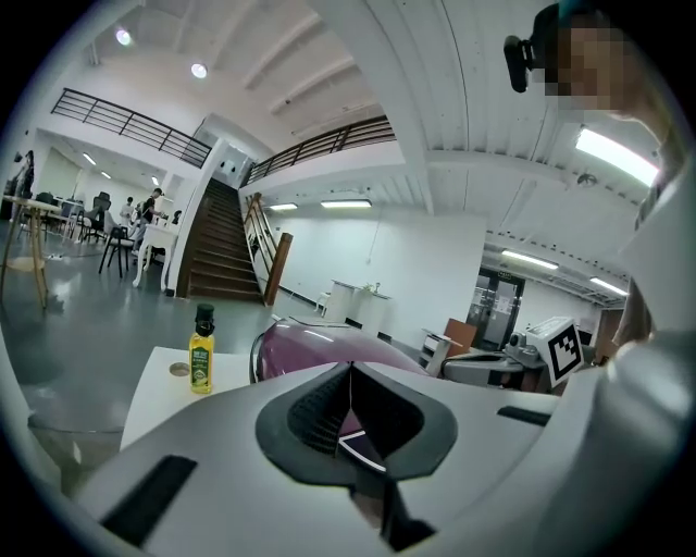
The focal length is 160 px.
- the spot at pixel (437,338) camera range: 6.6 feet
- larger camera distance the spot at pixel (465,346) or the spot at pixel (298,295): the spot at pixel (298,295)
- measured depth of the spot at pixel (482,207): 6.9 feet
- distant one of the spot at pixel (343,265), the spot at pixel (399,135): the spot at pixel (343,265)
